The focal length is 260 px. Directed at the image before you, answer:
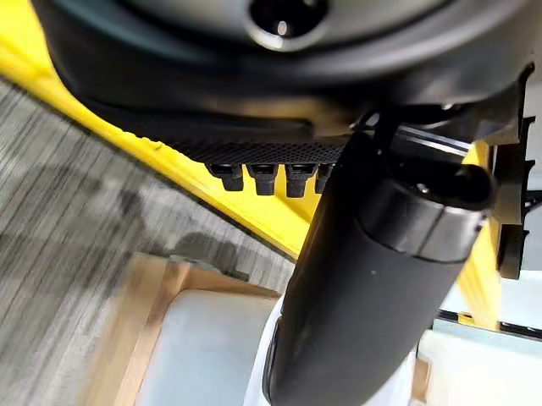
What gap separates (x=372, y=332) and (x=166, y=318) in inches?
16.82

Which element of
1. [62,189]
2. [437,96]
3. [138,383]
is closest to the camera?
[437,96]

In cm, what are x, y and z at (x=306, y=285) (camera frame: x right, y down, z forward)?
(0.6, 1.8, 6.4)

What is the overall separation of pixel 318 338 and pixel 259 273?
78.0cm

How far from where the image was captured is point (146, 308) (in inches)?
16.84

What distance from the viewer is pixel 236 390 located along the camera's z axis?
0.25 metres

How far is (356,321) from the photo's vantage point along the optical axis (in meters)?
0.06

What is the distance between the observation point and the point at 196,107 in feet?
0.18

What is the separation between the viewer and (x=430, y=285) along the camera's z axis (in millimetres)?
56

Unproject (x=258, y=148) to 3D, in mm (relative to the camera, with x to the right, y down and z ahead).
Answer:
(-8, -20, 80)

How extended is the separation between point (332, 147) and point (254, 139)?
0.02m

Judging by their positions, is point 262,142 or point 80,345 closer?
point 262,142

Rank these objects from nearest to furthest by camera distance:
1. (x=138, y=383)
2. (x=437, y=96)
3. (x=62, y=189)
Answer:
1. (x=437, y=96)
2. (x=138, y=383)
3. (x=62, y=189)

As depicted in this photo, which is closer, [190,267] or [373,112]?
[373,112]

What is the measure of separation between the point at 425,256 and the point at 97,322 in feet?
2.17

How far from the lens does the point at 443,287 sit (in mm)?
58

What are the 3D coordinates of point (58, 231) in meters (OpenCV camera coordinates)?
(-0.420, 0.034, 0.479)

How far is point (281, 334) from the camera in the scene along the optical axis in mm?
70

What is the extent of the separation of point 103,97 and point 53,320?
2.029ft

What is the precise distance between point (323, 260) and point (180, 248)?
64.4 cm

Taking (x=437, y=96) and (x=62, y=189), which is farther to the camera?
(x=62, y=189)

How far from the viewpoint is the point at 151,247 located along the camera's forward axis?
591mm

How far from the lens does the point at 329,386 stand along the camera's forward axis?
0.07 meters
